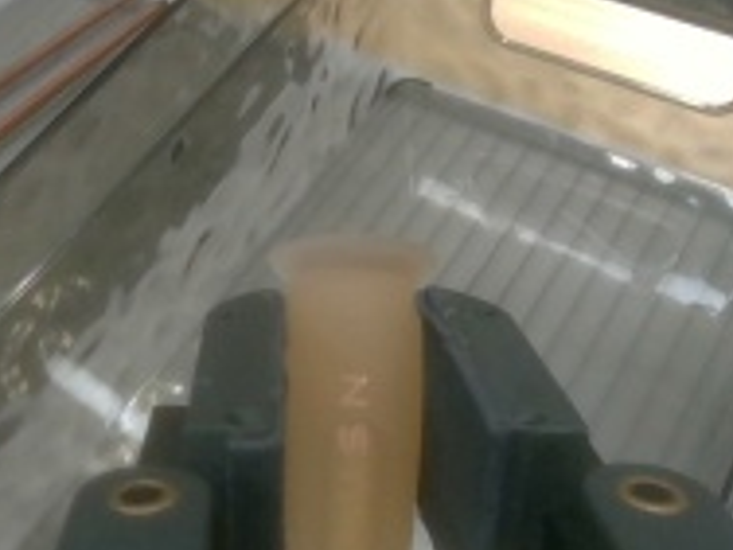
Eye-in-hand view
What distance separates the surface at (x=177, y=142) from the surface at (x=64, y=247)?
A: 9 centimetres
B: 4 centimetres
B
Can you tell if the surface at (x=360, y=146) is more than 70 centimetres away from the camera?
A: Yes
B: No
B
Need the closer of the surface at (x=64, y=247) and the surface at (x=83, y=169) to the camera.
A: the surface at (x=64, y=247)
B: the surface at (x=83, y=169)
A
